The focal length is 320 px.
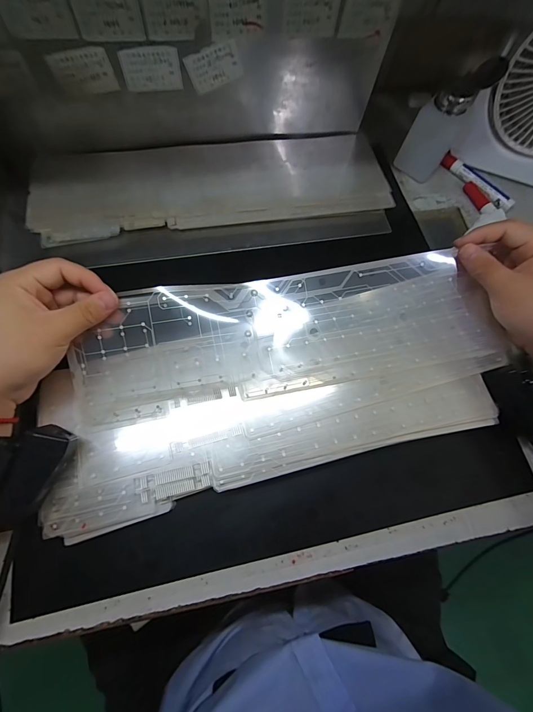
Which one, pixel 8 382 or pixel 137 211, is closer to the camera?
pixel 8 382

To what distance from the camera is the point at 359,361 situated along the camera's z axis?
0.313 meters

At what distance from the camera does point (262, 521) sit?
0.943 feet

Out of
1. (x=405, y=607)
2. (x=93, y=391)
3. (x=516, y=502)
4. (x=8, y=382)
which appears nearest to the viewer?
(x=8, y=382)

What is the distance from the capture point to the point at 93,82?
1.142ft

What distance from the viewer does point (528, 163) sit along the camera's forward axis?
441 millimetres

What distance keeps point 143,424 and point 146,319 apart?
0.093 metres

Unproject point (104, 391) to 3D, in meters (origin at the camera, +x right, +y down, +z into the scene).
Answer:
(-0.144, 0.032, 0.284)

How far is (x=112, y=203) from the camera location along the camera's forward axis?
383 millimetres

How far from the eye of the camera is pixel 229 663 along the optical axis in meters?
0.350

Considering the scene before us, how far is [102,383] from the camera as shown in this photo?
282 mm

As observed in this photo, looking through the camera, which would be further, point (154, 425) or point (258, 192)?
point (258, 192)

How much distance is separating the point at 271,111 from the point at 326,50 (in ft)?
0.277

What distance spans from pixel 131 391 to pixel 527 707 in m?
1.599

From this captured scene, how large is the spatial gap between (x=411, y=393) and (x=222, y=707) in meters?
0.337

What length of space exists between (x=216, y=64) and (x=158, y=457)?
41.7 centimetres

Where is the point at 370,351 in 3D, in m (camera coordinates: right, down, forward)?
(0.103, -0.005, 0.315)

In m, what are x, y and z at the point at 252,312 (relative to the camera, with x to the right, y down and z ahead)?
(-0.013, -0.042, 0.310)

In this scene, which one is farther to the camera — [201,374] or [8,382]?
[201,374]

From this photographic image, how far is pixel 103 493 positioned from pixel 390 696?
302 millimetres

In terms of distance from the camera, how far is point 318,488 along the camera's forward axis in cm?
29.9

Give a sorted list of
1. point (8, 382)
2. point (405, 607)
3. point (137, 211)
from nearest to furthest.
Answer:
point (8, 382) → point (137, 211) → point (405, 607)

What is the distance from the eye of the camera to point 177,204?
0.385 meters
